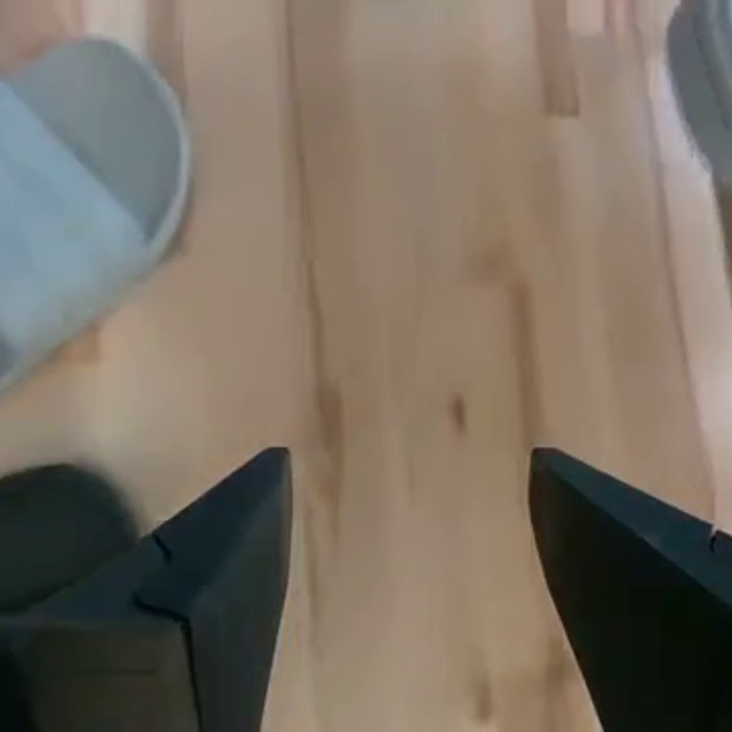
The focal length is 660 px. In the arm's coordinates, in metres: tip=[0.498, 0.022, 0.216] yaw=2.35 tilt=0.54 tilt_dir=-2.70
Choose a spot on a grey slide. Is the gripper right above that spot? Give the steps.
Grey slide: pixel (49, 253)
Going straight down, the gripper lands at: (302, 471)
Offset right in the image: about -0.114 m
Offset up in the image: about 0.093 m
Image right, in the arm's axes = (cos(yaw), sin(yaw)) = (cos(2.35), sin(2.35)) = (-0.703, 0.711)
Image up, in the arm's axes = (-sin(yaw), cos(yaw)) = (-0.711, -0.703)
Move = offset right * image right + offset up * image up = -0.114 * (-0.703, 0.711) + 0.093 * (-0.711, -0.703) = (0.014, -0.146) m
New position = tip + move = (0.498, 0.022) + (0.014, -0.146) = (0.512, -0.124) m
Distance to move = sqrt(0.014^2 + (-0.146)^2) = 0.147 m
Lined up (within 0.02 m)? 0.147 >= 0.02, so no
